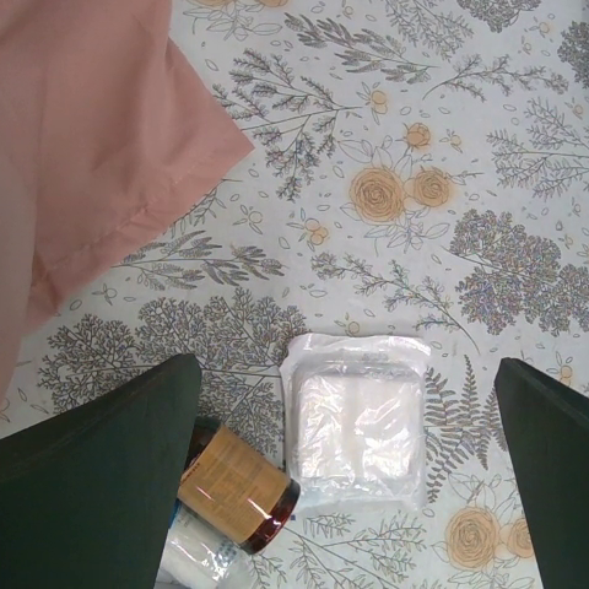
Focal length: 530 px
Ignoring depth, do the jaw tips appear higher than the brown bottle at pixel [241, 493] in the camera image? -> Yes.
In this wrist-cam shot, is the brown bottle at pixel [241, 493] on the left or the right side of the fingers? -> Hmm, left.
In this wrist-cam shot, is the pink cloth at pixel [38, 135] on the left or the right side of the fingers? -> Hmm, left.
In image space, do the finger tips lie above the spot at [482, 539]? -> Yes.
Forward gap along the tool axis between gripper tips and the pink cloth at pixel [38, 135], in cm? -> The pink cloth at pixel [38, 135]: 16.8 cm.
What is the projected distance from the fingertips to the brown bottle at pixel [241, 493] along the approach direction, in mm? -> 15 mm in the pointing direction.
